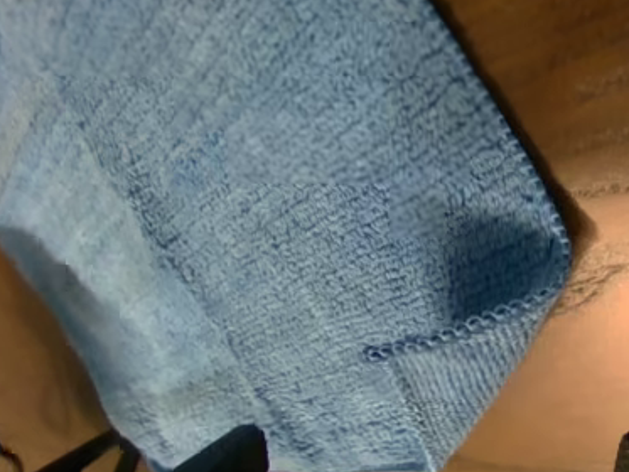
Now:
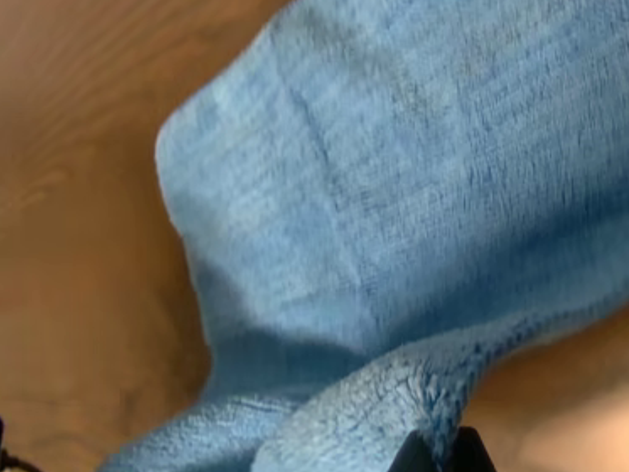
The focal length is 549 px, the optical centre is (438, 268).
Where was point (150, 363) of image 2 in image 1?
[40, 359]
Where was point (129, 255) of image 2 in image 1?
out of view
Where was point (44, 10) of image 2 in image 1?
out of view
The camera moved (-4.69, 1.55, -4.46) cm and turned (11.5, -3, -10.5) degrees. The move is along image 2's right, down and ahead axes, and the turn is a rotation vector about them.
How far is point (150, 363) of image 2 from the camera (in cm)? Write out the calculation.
In image 1: (40, 359)
Lens distortion: small
Corrected for the turn = (40, 359) rotated by (-11.5, 3, 10.5) degrees = (48, 397)
Disparity in x = 48 − 150 = -102 px
Pixels from centre = 48 − 438 = -390 px
Depth = (focal length × move right − pixels from centre × move ahead) ÷ disparity = (549 × (-4.69) − (-390) × (-4.46)) ÷ (-102) = (-2574.81 − 1739.4) ÷ (-102) = -4314.21 ÷ (-102) = 42.3 cm
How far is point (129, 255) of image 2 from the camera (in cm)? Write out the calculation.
In image 1: out of view, so can't triangulate
Estimated depth ≈ 40.8 cm
